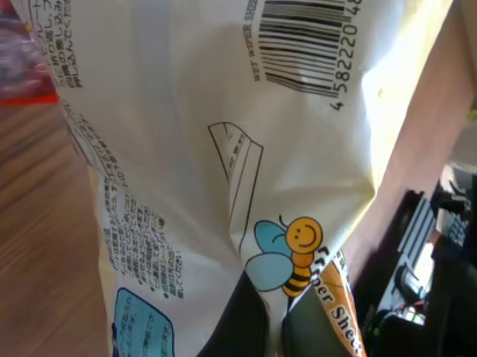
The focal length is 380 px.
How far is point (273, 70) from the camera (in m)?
0.07
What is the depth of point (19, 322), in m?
0.19
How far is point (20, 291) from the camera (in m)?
0.19
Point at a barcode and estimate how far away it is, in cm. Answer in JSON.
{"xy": [304, 16], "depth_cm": 6.5}
